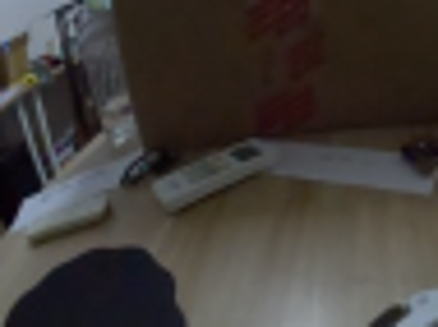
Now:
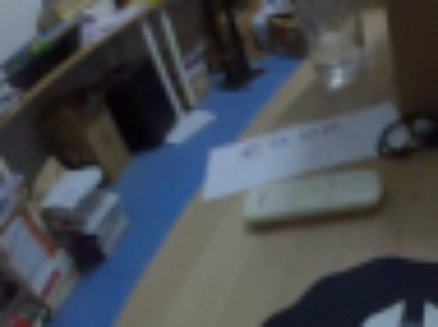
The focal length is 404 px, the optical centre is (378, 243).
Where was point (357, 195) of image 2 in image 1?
[89, 209]
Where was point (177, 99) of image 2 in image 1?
[47, 181]
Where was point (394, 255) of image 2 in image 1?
[100, 247]
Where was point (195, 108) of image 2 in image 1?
hidden
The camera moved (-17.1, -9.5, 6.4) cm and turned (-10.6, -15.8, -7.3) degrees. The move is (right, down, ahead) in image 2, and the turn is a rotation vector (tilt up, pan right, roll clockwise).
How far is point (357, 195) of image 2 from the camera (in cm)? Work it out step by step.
Same point in image 1: (89, 209)
Lens distortion: too large to triangulate
Depth by eye ~ 32.9 cm
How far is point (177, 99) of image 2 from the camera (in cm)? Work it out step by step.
Same point in image 1: (47, 181)
Lens distortion: too large to triangulate
Depth by eye ~ 196.3 cm
